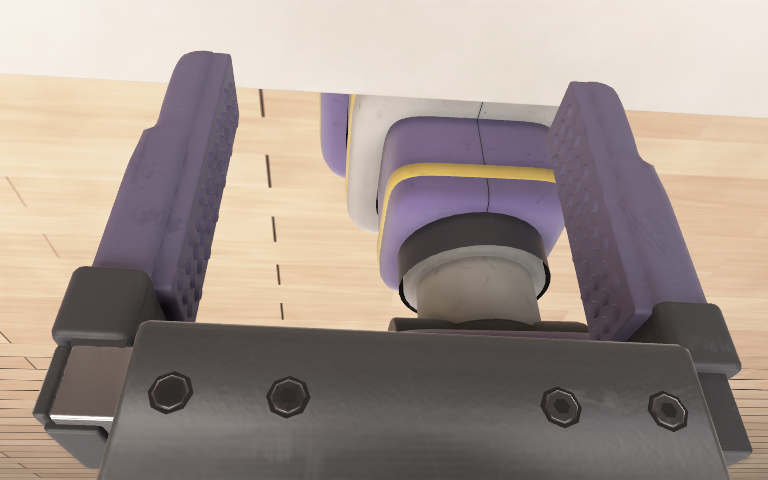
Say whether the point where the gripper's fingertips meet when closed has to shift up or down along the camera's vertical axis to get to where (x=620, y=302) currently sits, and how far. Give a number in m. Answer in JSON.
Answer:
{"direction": "down", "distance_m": 0.041}

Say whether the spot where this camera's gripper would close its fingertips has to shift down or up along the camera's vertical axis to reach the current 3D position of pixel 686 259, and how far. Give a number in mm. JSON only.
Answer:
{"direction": "down", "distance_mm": 34}

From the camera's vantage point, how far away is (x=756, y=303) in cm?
205.3

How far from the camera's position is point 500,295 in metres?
0.41

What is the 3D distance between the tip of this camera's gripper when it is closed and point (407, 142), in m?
0.34

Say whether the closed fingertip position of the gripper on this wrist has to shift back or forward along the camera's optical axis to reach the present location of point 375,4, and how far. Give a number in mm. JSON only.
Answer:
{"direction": "forward", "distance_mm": 98}

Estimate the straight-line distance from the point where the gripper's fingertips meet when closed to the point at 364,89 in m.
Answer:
0.14

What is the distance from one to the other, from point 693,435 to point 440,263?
372 mm

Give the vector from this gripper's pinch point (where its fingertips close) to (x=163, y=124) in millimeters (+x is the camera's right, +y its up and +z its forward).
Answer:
(-42, -10, -23)

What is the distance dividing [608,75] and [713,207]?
155.6 cm

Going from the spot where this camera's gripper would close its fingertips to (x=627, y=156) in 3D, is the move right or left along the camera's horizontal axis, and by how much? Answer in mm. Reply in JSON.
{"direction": "right", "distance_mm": 42}

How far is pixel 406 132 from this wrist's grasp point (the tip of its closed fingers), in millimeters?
347

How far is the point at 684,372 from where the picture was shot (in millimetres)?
73

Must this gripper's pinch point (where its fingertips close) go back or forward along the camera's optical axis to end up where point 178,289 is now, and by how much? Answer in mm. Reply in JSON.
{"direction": "back", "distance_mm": 39}

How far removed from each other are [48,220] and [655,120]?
153.9 centimetres

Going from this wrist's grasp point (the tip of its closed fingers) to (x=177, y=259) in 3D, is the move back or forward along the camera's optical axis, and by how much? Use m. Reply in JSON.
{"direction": "back", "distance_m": 0.039}

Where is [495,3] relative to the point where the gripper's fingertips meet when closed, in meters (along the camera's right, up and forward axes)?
(0.039, 0.060, 0.099)

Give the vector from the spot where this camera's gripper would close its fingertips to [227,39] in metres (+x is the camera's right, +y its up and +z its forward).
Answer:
(-0.066, 0.050, 0.109)

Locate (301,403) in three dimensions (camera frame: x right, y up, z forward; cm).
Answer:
(-0.9, -1.8, 6.6)

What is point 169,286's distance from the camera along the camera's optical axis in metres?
0.09
